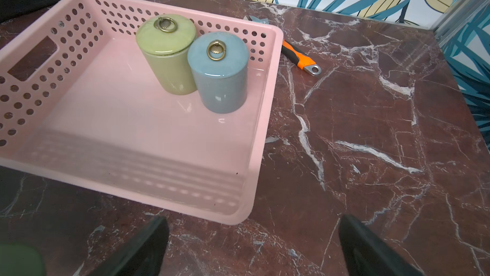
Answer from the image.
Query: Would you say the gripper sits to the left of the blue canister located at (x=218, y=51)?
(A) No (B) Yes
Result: (A) No
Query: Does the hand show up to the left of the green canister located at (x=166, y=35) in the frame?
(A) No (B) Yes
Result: (A) No
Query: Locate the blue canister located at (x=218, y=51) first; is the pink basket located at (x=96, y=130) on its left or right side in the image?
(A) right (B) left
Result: (B) left
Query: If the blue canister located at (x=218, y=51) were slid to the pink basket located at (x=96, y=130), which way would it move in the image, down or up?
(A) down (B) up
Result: (A) down
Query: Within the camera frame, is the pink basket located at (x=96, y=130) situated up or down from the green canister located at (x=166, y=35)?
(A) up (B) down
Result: (B) down
